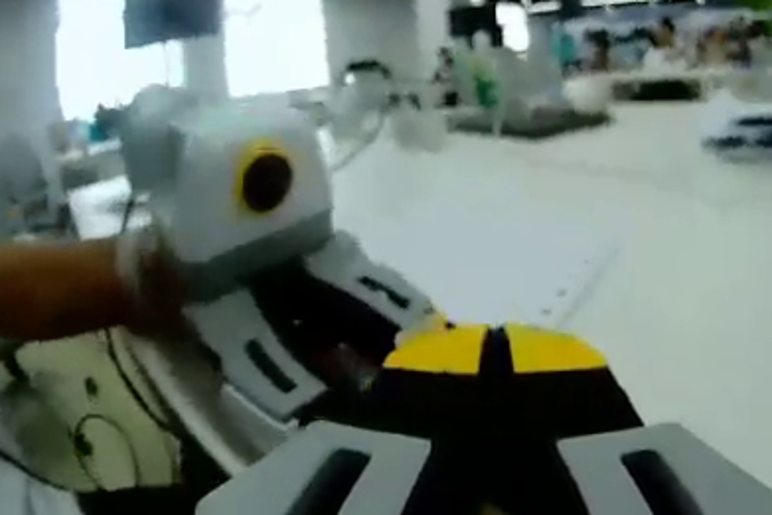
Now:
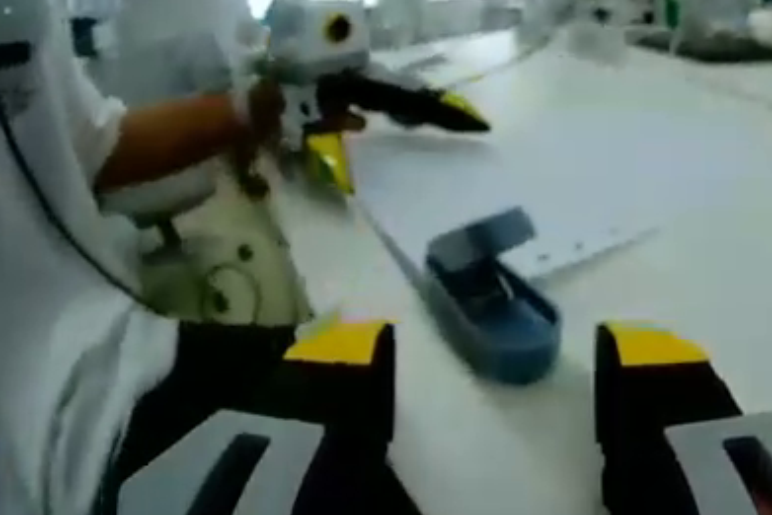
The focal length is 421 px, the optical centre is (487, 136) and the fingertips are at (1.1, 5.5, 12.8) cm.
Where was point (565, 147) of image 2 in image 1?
[436, 246]
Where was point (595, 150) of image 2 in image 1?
[469, 246]
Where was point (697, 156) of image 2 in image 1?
[570, 233]
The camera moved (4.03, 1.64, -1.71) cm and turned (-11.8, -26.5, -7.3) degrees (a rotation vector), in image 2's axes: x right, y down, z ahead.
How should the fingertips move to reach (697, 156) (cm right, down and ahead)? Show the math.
Match in image 1: (570, 233)
Lens distortion: too large to triangulate
Estimated depth: about 28.2 cm
Right of the camera: about 15.5 cm
Down from the camera: about 1.5 cm
From the fingertips = (right, down, depth) - fingertips = (15.5, 1.5, 28.2) - (1.1, 5.5, 12.8) = (14.4, -4.0, 15.4) cm
Between the fingers? no
